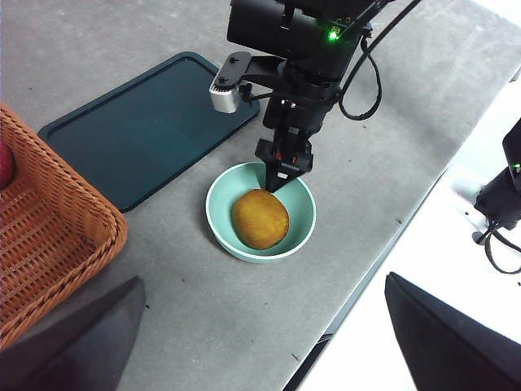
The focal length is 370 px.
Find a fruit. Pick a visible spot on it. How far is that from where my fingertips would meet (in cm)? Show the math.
Where the fingertips would meet: pixel (269, 284), depth ≈ 12.3 cm
Fruit: pixel (259, 218), depth ≈ 40.7 cm
Forward = object depth − fingertip depth = 40.7 − 12.3 = 28.4 cm
Right of the fingertips ≈ -0.9 cm
Down from the fingertips ≈ -0.5 cm
Total distance = √(forward² + right² + down²) = √(28.4² + (-0.9)² + (-0.5)²) = 28.4 cm
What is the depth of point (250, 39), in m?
0.315
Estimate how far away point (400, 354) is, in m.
0.392
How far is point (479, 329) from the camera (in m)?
0.085
